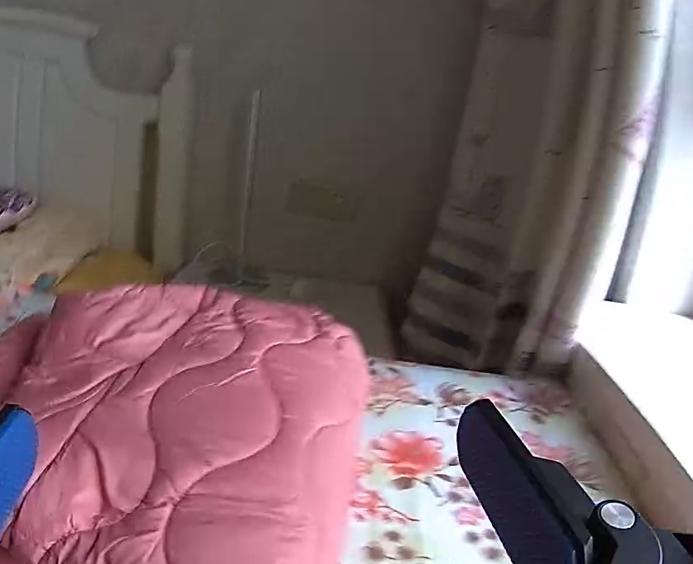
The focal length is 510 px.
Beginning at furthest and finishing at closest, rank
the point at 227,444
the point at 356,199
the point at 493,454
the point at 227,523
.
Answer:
1. the point at 356,199
2. the point at 227,444
3. the point at 227,523
4. the point at 493,454

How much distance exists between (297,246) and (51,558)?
1139mm

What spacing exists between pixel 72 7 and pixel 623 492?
154.3 cm

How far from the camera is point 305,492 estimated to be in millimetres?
274

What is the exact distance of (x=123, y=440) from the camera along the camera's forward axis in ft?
0.84

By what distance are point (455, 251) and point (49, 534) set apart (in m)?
0.89

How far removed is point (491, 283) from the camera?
36.87 inches

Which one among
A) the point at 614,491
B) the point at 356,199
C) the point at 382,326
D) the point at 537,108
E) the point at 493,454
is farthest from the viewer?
the point at 356,199

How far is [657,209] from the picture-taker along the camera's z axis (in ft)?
2.52

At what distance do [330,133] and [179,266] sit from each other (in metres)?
0.52

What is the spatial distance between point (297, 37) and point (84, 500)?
1.18 metres

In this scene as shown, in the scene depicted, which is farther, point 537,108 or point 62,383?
point 537,108

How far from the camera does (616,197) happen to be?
1.788 ft

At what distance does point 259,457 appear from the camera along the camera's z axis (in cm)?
27.7

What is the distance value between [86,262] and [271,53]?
0.70m

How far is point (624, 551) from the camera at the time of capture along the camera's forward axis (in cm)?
6.2

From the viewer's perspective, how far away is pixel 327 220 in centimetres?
129.3

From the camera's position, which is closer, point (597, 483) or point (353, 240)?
point (597, 483)

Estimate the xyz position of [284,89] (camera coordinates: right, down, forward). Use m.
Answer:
(-0.141, -0.474, 1.193)

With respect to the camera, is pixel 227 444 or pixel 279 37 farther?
pixel 279 37

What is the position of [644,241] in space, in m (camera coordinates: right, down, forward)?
(0.529, -0.065, 0.785)

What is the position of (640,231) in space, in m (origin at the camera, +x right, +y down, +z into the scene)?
(0.522, -0.082, 0.788)

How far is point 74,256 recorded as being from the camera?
1.12 m
